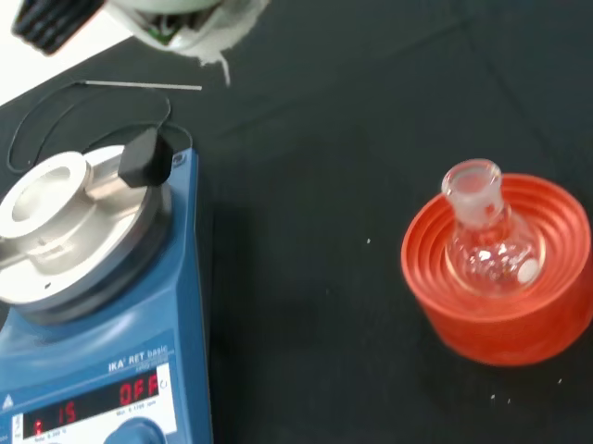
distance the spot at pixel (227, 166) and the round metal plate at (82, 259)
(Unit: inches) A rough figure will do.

7

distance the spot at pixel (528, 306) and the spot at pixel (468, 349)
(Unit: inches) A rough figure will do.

2

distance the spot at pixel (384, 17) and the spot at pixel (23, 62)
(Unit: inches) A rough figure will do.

24

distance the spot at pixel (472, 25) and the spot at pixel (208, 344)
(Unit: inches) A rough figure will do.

14

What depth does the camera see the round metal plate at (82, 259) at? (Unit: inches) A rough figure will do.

15

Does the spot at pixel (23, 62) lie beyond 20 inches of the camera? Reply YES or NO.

YES.

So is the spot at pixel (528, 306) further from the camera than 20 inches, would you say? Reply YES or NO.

NO.

